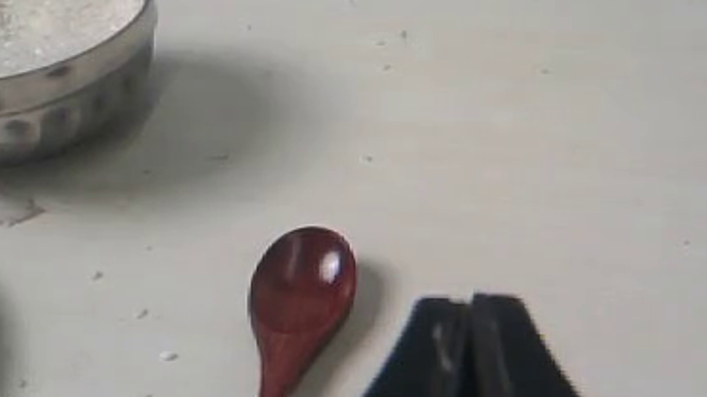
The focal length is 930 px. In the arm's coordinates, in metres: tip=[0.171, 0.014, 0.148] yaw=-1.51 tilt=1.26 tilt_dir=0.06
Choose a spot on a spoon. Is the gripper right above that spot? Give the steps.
Spoon: pixel (293, 301)
Going straight down, the gripper lands: below the picture
Offset right in the picture ≈ -0.064 m
Offset up in the picture ≈ 0.152 m
Picture right, in the arm's axes = (cos(yaw), sin(yaw)) = (cos(-1.51), sin(-1.51)) = (0.061, -0.998)
Picture up, in the arm's axes = (-sin(yaw), cos(yaw)) = (0.998, 0.061)
Move = offset right × picture right + offset up × picture up = -0.064 × (0.061, -0.998) + 0.152 × (0.998, 0.061) = (0.148, 0.073) m
New position = tip + move = (0.171, 0.014) + (0.148, 0.073) = (0.319, 0.087) m
Length of the move = √(0.148² + 0.073²) = 0.165 m
Lined up (within 0.02 m)? 0.165 ≥ 0.02, so no
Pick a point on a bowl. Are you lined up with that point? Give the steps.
Bowl: pixel (14, 99)
Going straight down, the gripper lands: below the picture
Offset right in the picture ≈ -0.179 m
Offset up in the picture ≈ 0.219 m
Picture right, in the arm's axes = (cos(yaw), sin(yaw)) = (cos(-1.51), sin(-1.51)) = (0.061, -0.998)
Picture up, in the arm's axes = (-sin(yaw), cos(yaw)) = (0.998, 0.061)
Move = offset right × picture right + offset up × picture up = -0.179 × (0.061, -0.998) + 0.219 × (0.998, 0.061) = (0.208, 0.192) m
New position = tip + move = (0.171, 0.014) + (0.208, 0.192) = (0.379, 0.206) m
Length of the move = √(0.208² + 0.192²) = 0.283 m
Lined up (within 0.02 m)? 0.283 ≥ 0.02, so no
